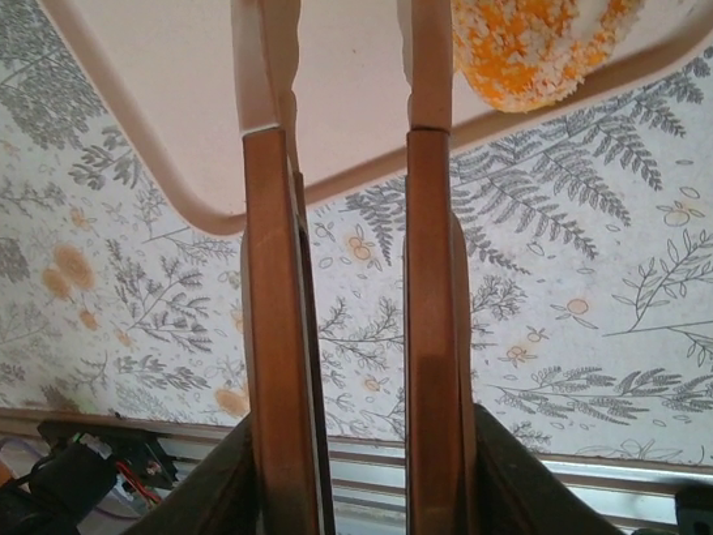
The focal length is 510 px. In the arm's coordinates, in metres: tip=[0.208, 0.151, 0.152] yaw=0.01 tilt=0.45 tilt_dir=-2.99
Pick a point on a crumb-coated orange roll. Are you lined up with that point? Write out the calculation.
Crumb-coated orange roll: at (543, 11)
Going straight down, the gripper lands at: (515, 173)
Gap right in the image ≈ 0.009 m
Gap up in the image ≈ 0.065 m
Image right, in the arm's axes = (cos(yaw), sin(yaw)) = (cos(0.01), sin(0.01)) = (1.000, 0.010)
Image up, in the arm's axes = (-sin(yaw), cos(yaw)) = (-0.010, 1.000)
Move = gap right · image right + gap up · image up = 0.009 · (1.000, 0.010) + 0.065 · (-0.010, 1.000) = (0.008, 0.065) m
New position = tip + move = (0.208, 0.151) + (0.008, 0.065) = (0.216, 0.216) m
Length of the move = √(0.008² + 0.065²) = 0.065 m
Lined up (within 0.02 m)? 0.065 ≥ 0.02, so no
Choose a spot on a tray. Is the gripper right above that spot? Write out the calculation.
Tray: at (140, 15)
Going straight down, the gripper lands at: (515, 173)
Gap right in the image ≈ -0.181 m
Gap up in the image ≈ 0.058 m
Image right, in the arm's axes = (cos(yaw), sin(yaw)) = (cos(0.01), sin(0.01)) = (1.000, 0.010)
Image up, in the arm's axes = (-sin(yaw), cos(yaw)) = (-0.010, 1.000)
Move = gap right · image right + gap up · image up = -0.181 · (1.000, 0.010) + 0.058 · (-0.010, 1.000) = (-0.182, 0.056) m
New position = tip + move = (0.208, 0.151) + (-0.182, 0.056) = (0.026, 0.207) m
Length of the move = √((-0.182)² + 0.056²) = 0.190 m
Lined up (within 0.02 m)? 0.190 ≥ 0.02, so no
